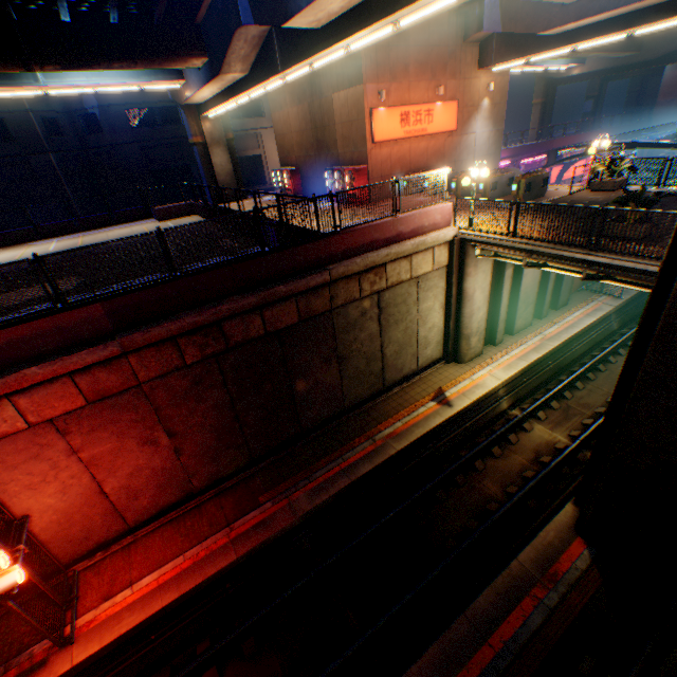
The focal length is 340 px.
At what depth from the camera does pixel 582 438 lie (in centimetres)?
1270

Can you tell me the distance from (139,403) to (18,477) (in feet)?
9.95

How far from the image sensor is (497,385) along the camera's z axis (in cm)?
1460

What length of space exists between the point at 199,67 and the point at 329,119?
7430 millimetres

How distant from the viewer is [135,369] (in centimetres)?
877

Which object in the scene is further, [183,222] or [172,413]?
[183,222]

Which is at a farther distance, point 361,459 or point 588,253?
point 361,459

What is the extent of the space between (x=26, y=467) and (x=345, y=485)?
28.0ft

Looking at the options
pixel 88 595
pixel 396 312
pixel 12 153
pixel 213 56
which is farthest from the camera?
pixel 12 153

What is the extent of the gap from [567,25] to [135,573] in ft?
89.9

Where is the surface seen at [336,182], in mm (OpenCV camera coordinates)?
(-100, -9795, 21250)

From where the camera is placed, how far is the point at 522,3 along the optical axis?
16.8 meters

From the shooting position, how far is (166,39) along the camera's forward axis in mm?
15406

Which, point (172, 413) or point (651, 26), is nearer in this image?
point (172, 413)

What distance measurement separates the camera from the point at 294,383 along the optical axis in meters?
11.9

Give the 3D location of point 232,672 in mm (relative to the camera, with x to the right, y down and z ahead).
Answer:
(-2640, 8288, 8406)

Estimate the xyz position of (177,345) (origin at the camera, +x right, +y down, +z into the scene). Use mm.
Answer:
(-4341, 185, 9109)

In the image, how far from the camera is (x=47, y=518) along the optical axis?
8953mm

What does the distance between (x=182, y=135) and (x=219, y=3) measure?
964 inches

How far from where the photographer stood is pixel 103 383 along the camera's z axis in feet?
27.8

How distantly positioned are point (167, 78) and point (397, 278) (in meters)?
19.5

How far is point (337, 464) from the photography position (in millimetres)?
11898

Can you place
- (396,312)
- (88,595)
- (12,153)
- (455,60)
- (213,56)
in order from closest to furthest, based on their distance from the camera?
(88,595) < (396,312) < (213,56) < (455,60) < (12,153)
